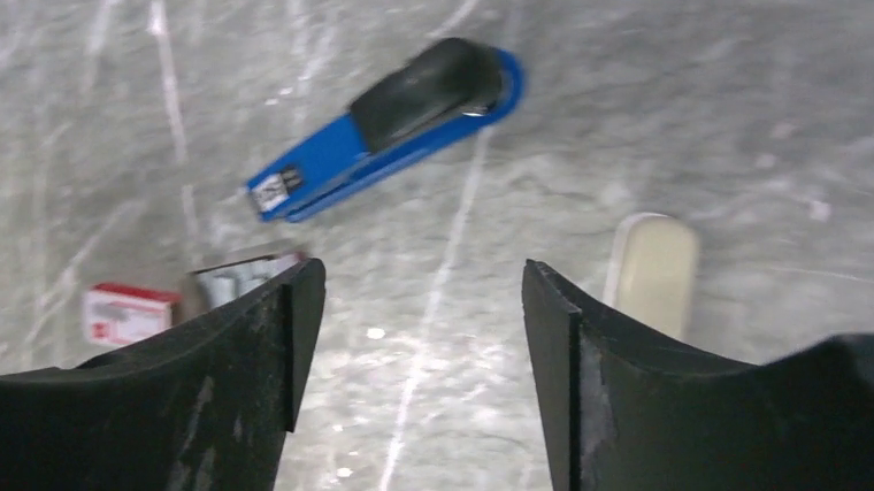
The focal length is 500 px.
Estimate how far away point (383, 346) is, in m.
0.287
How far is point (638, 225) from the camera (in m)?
0.214
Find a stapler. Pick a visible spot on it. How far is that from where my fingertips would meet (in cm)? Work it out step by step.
Where the fingertips would meet: pixel (422, 275), depth: about 14.9 cm
Stapler: pixel (454, 91), depth: about 19.7 cm
Ahead = object depth - fingertip depth = 19.7 - 14.9 = 4.8 cm
Right of the fingertips: about 1.1 cm
Down from the fingertips: about -6.7 cm
Distance = sqrt(ahead^2 + right^2 + down^2) = sqrt(4.8^2 + 1.1^2 + (-6.7)^2) = 8.3 cm
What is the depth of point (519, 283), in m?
0.262
